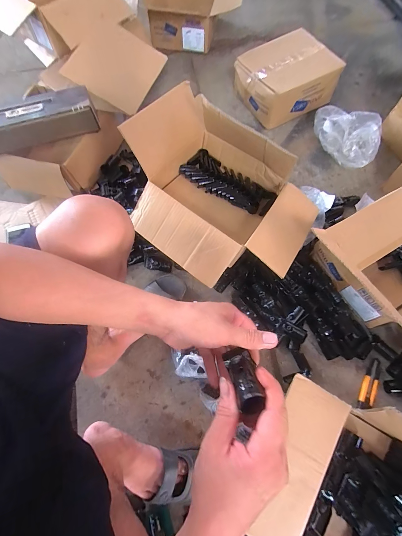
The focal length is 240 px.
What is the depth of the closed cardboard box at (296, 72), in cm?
98.9
